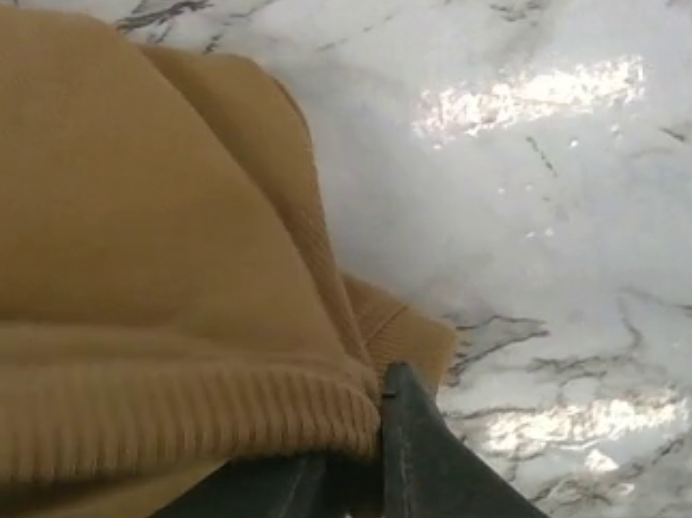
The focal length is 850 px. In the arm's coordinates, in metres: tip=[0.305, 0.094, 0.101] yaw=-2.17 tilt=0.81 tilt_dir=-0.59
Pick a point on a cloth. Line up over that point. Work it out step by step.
Cloth: at (24, 278)
Going straight down, the gripper lands at: (378, 338)
Error right in the image ≈ -0.068 m
Error up in the image ≈ 0.019 m
Image right, in the arm's axes = (cos(yaw), sin(yaw)) = (cos(-2.17), sin(-2.17)) = (-0.564, -0.826)
Image up, in the arm's axes = (-sin(yaw), cos(yaw)) = (0.826, -0.564)
Move = error right * image right + error up * image up = -0.068 * (-0.564, -0.826) + 0.019 * (0.826, -0.564) = (0.054, 0.045) m
New position = tip + move = (0.305, 0.094) + (0.054, 0.045) = (0.359, 0.139) m
Distance to move = sqrt(0.054^2 + 0.045^2) = 0.070 m
Lined up before moving (within 0.02 m)? 0.070 >= 0.02, so no
